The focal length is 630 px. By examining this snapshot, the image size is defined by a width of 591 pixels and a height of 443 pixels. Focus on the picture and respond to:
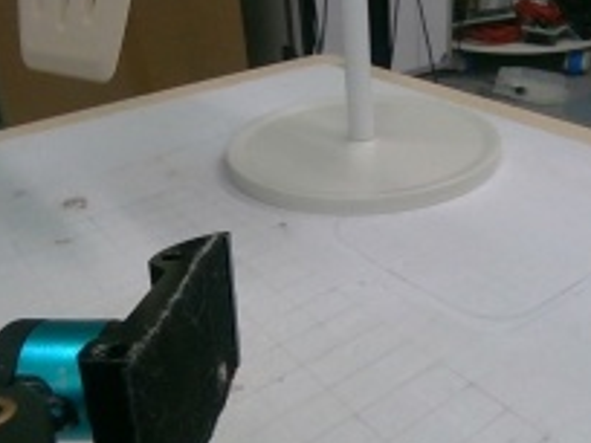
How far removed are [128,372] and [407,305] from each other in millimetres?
259

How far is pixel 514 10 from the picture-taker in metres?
3.058

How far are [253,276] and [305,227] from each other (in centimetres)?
5.9

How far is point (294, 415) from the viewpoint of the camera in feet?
0.841

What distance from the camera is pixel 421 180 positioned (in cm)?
41.3

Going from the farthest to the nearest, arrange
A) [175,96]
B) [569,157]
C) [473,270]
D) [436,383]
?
[175,96]
[569,157]
[473,270]
[436,383]

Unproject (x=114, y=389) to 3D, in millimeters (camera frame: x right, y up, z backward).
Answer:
(-19, -18, -67)

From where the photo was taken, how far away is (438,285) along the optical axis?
326mm

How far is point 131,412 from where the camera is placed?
6.7 cm

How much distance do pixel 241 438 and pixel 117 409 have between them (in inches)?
7.59

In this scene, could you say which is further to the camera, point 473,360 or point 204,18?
point 204,18

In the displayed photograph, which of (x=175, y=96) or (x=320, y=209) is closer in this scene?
(x=320, y=209)

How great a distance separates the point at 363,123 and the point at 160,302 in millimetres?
411

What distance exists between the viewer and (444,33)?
267.6cm

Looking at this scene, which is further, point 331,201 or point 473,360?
point 331,201

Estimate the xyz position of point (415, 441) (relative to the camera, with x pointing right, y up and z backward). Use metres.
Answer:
(0.047, -0.085, -0.236)

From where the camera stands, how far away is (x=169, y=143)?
548 millimetres

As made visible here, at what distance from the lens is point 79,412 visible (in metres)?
0.075

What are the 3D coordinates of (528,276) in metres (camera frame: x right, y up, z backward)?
(0.125, -0.029, -0.324)

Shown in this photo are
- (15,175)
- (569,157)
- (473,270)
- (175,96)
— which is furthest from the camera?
(175,96)

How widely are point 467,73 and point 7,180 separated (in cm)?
275.3

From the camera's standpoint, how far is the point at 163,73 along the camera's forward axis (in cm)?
209.7

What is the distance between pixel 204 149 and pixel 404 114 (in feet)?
0.552
